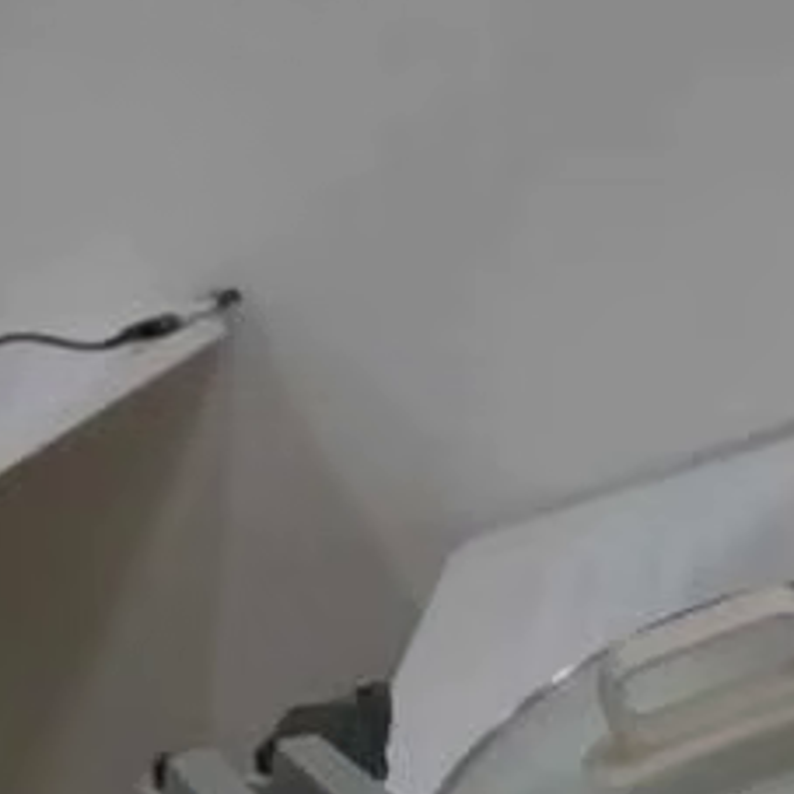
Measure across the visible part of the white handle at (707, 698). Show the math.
Real span ≈ 5.2 cm
Edges: (678, 616), (725, 748)
Span in the image = sqrt((725 - 678)^2 + (748 - 616)^2) = 140 px
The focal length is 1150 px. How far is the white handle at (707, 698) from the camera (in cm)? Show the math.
Distance from the camera = focal length * real span / span in the image = 1150 * 5.2 / 140 = 42.7 cm
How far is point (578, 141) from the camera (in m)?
0.730
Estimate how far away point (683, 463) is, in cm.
79.1
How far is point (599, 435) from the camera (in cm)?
79.1
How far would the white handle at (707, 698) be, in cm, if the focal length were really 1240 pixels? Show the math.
Distance from the camera = focal length * real span / span in the image = 1240 * 5.2 / 140 = 46.1 cm
